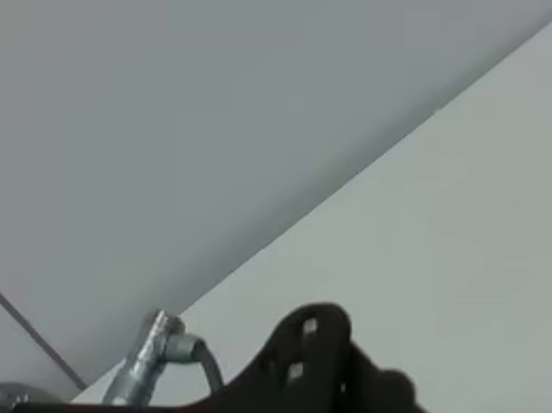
What's the distance from my viewpoint to the spot at pixel (222, 307)? -> 0.697 m
The spot at pixel (395, 171) — depth? -> 0.711 m
For this image, determine the depth of the spot at pixel (128, 216). -> 0.718 m
Looking at this photo, what's the depth of the spot at pixel (380, 305)? -> 0.627 m
